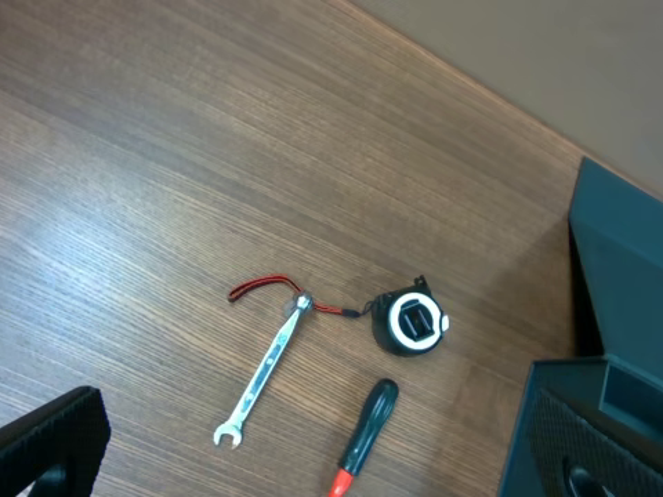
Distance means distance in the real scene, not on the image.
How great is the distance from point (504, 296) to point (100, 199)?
366 millimetres

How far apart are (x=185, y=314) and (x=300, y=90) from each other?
234mm

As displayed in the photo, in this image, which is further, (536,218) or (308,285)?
(536,218)

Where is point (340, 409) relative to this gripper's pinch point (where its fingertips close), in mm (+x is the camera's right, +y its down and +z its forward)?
(10, 94, 262)

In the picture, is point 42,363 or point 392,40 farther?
point 392,40

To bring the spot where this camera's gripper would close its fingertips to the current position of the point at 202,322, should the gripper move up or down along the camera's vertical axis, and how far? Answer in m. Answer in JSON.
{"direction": "down", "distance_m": 0.024}

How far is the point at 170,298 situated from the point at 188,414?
0.088 metres

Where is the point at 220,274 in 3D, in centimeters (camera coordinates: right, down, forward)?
(-9.0, 2.1, 36.1)

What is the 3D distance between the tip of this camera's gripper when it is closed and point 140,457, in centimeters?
27.7

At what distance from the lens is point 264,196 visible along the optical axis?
0.389 metres

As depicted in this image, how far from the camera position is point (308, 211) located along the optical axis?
39.6 centimetres

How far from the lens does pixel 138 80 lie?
38.7 centimetres

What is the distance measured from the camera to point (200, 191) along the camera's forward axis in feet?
1.229

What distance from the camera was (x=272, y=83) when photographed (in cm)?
42.2

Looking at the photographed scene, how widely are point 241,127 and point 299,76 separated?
3.24 inches

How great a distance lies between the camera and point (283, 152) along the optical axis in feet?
1.330

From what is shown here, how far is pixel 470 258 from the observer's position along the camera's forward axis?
42.8 centimetres

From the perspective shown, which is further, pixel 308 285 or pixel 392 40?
pixel 392 40

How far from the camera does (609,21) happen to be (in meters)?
0.390

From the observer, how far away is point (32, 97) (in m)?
0.358

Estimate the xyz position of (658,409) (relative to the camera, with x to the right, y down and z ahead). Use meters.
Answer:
(0.285, 0.140, 0.393)

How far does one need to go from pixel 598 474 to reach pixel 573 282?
42.8cm

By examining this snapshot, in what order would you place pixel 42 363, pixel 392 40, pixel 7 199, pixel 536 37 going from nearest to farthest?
pixel 42 363 < pixel 7 199 < pixel 536 37 < pixel 392 40

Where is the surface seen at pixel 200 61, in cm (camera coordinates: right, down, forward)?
(-12.0, -17.2, 40.8)

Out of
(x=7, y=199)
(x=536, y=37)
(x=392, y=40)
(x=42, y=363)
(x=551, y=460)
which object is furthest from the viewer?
(x=392, y=40)

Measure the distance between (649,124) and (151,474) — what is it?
21.59 inches

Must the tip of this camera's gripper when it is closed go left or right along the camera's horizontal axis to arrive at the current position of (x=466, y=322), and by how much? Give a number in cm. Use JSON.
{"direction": "right", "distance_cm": 12.5}
